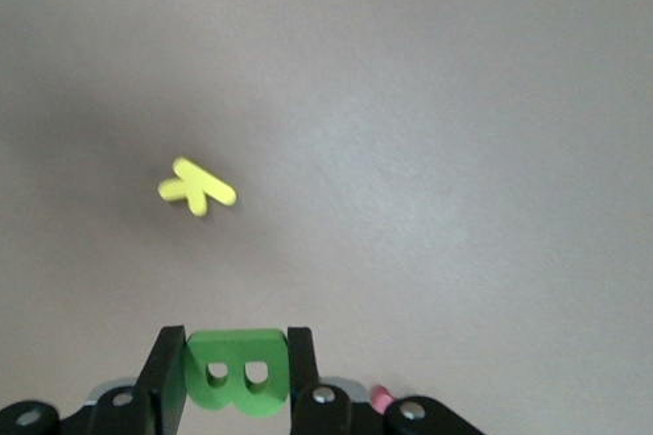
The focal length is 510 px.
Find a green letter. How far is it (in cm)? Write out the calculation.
Position in the image: (232, 371)
Opposite edges: (235, 330), (238, 409)
Apparent size = √((238 - 235)² + (409 - 330)²) = 79 px
Physical size ≈ 2.2 cm
Depth = focal length · physical size / apparent size = 510 · 2.2 / 79 = 14.2 cm
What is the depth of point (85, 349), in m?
0.27
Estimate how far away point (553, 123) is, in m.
0.27
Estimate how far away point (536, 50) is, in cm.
26.1
